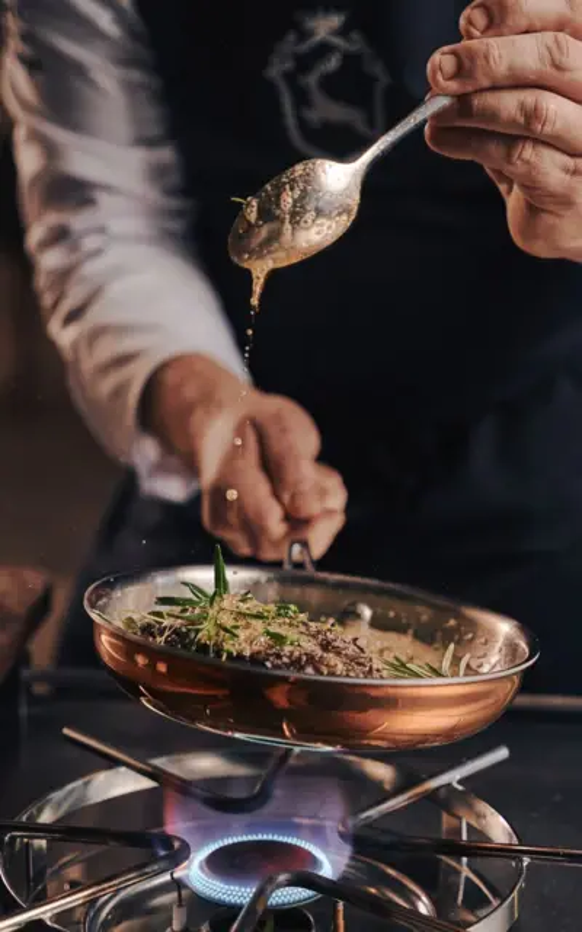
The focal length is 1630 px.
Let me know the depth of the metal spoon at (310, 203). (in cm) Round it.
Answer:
Roughly 89 cm.
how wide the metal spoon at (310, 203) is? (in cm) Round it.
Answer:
Roughly 5 cm.
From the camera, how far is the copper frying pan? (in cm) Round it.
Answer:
Roughly 74 cm.
